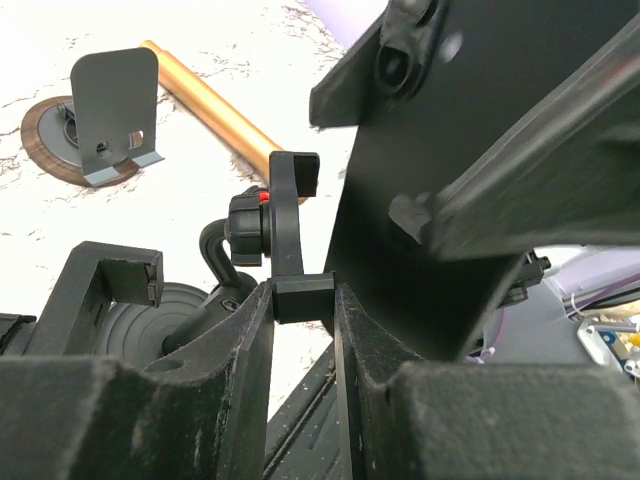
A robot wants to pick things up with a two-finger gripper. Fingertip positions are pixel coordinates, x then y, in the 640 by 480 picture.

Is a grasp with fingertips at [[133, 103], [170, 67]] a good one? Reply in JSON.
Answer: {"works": false, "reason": "slips"}

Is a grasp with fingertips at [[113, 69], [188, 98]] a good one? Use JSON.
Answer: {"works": false, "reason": "slips"}

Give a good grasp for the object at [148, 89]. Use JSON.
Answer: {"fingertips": [[51, 93], [169, 87]]}

